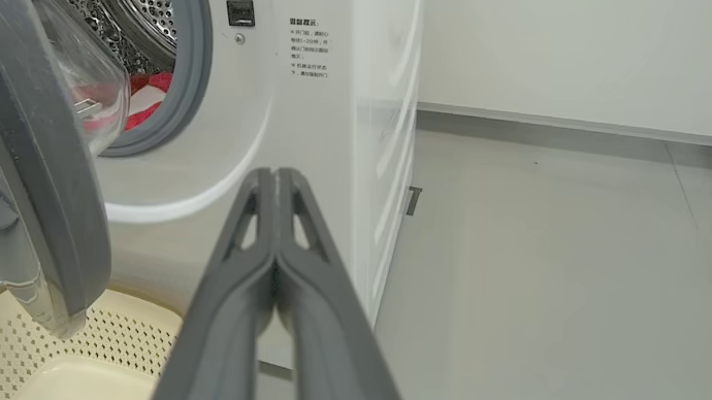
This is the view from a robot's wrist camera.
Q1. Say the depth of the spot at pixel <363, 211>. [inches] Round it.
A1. 20 in

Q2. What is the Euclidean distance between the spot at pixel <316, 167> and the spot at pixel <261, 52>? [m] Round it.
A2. 0.11 m

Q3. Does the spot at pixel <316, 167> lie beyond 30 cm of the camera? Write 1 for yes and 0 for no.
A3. 1

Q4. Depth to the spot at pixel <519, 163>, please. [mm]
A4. 1082 mm

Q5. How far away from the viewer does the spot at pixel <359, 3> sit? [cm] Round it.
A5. 35 cm

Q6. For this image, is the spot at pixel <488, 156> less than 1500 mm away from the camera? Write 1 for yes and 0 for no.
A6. 1

